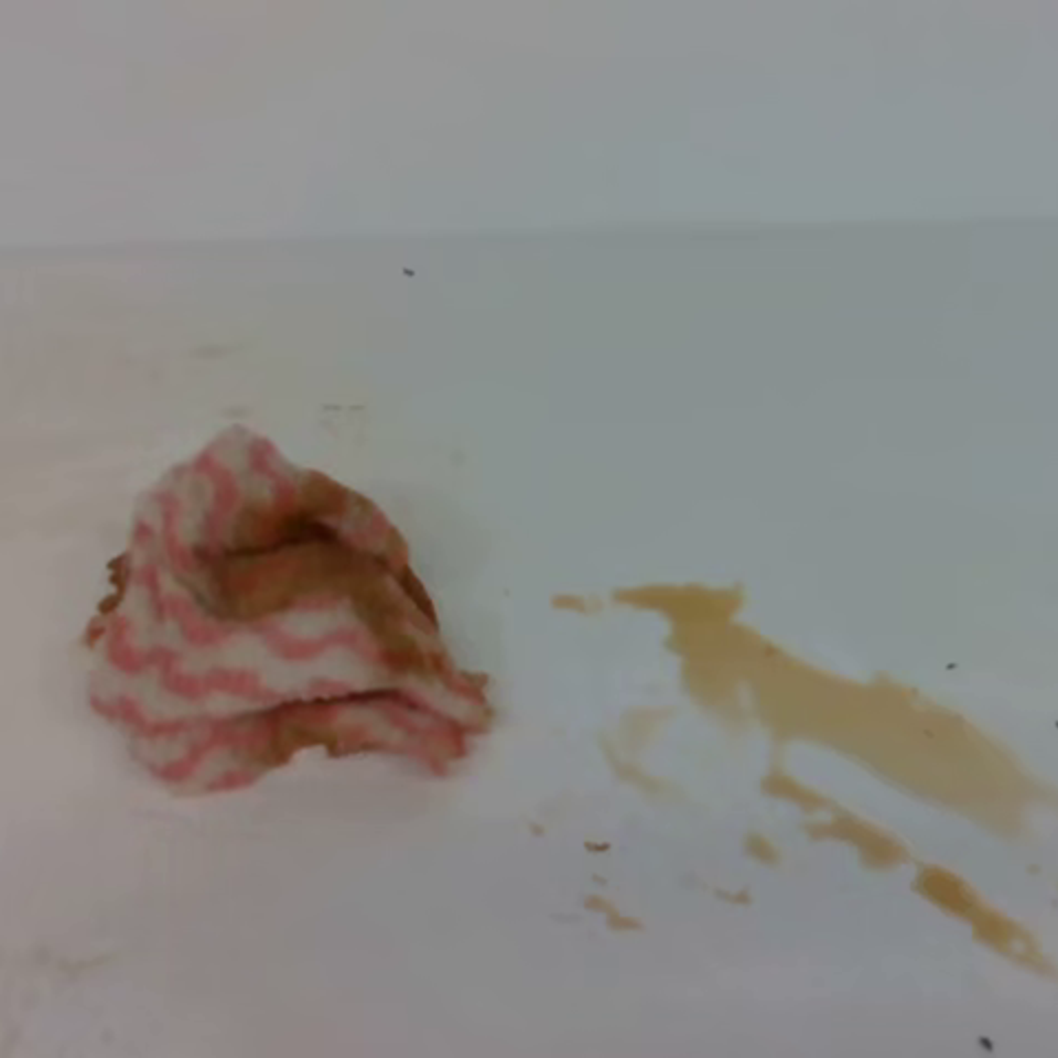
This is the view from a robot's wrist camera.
Prompt: Let me check the distance from the streaked stain near x=847, y=715 to the rag near x=258, y=618.
Response: Around 17.6 cm.

Prompt: How far should the jaws open to grab the rag near x=258, y=618?
Response: Just about 9.6 cm.

Prompt: From where this photo was taken, how far away is the rag near x=258, y=618?
Response: The camera is 36.3 cm from the rag near x=258, y=618.

